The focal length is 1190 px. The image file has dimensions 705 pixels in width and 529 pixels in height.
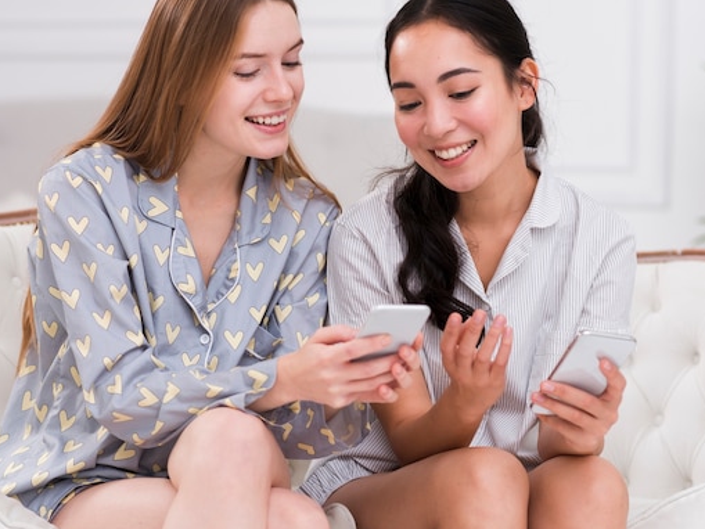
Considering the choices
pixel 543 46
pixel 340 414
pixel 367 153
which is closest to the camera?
pixel 340 414

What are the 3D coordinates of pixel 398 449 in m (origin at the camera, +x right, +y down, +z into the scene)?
(0.08, 0.31, 2.01)

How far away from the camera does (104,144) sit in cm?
198

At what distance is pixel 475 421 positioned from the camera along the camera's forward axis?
1.87 m

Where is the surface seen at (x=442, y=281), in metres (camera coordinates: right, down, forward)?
(0.15, 0.03, 2.02)

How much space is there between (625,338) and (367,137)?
1.74m

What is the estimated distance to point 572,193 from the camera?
2.14 metres

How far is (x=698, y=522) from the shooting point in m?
1.92

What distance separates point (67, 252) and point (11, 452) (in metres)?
0.36

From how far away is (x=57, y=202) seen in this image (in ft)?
6.06

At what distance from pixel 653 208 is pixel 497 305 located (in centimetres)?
243

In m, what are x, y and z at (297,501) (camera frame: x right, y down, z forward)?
(-0.08, 0.34, 1.71)

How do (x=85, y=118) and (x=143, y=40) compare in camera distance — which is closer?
(x=143, y=40)

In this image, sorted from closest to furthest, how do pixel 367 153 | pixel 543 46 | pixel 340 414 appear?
pixel 340 414 < pixel 367 153 < pixel 543 46

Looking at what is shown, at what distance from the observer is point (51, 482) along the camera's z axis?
186cm

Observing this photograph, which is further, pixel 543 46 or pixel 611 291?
pixel 543 46

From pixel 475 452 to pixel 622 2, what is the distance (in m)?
2.82

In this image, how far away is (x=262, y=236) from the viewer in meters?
2.02

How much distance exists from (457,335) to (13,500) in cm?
69

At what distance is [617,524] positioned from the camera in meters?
1.80

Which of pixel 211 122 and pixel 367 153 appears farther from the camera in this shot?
pixel 367 153

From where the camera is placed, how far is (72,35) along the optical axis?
14.7 ft

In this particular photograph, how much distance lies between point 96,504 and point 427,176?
2.65 ft
